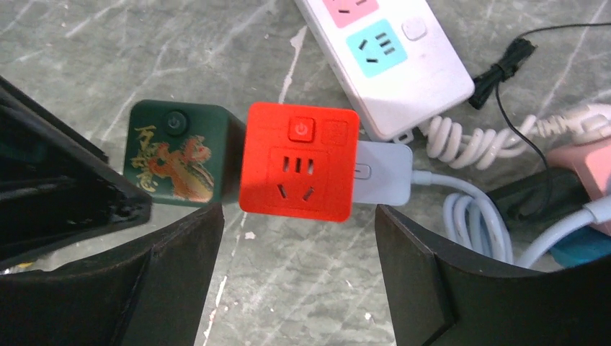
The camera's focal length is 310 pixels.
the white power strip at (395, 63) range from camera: 22 centimeters
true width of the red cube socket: 6 centimeters
